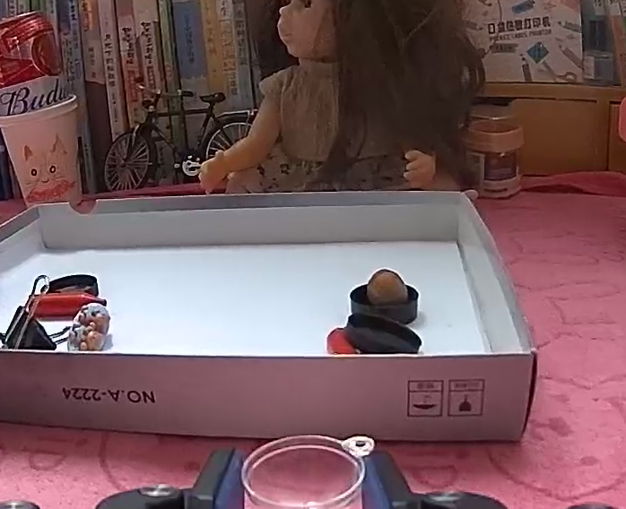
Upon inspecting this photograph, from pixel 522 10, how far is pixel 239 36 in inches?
10.26

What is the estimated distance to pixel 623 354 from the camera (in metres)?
0.278

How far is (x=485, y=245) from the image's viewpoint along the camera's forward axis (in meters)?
0.332

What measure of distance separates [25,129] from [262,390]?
16.72 inches

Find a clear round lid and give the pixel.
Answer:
[303, 478]

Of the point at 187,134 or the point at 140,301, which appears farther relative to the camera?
the point at 187,134

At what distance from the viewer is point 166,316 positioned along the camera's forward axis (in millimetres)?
340

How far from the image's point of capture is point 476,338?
0.984 feet

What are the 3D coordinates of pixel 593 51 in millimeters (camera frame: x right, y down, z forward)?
(250, -185, 544)

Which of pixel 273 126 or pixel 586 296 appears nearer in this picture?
pixel 586 296

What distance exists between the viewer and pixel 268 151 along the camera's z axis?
0.531 meters

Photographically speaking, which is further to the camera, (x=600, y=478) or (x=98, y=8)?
(x=98, y=8)

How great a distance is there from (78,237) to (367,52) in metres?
0.242

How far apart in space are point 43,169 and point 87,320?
31.2 centimetres

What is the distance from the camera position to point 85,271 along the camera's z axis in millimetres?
409

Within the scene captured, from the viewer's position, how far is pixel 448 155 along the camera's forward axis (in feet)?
1.611

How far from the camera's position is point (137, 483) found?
211 mm

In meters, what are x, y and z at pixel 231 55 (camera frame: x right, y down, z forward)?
(-0.077, -0.191, 0.618)
